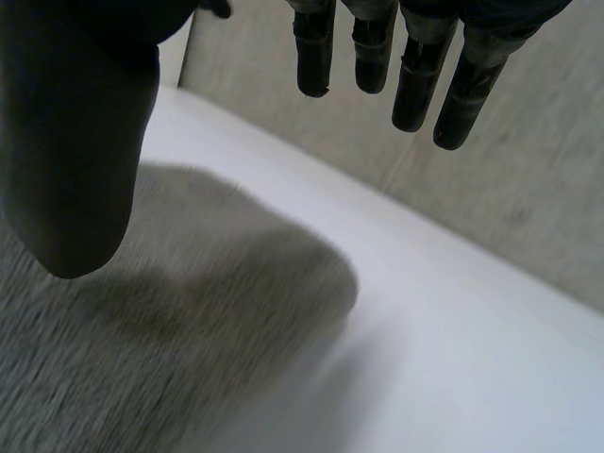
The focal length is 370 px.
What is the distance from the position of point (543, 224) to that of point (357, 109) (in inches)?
14.07

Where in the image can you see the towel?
(142,359)

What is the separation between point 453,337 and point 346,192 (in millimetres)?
305

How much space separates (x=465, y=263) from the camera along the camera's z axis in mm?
546

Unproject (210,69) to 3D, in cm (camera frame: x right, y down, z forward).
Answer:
(-20.2, -35.5, 85.3)

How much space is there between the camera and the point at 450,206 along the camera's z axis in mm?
620

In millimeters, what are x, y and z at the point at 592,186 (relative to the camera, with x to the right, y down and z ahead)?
(410, -52, 515)

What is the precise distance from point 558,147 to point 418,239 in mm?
234

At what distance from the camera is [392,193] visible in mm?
671

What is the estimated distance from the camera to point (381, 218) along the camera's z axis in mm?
593

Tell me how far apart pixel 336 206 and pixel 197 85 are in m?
0.52

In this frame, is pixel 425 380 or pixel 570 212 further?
pixel 570 212

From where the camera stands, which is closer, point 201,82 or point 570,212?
point 570,212

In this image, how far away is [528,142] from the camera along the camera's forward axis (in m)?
0.55

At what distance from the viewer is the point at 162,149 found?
22.32 inches

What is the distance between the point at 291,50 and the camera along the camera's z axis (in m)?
0.73

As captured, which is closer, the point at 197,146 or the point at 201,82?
the point at 197,146

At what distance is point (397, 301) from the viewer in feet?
1.41
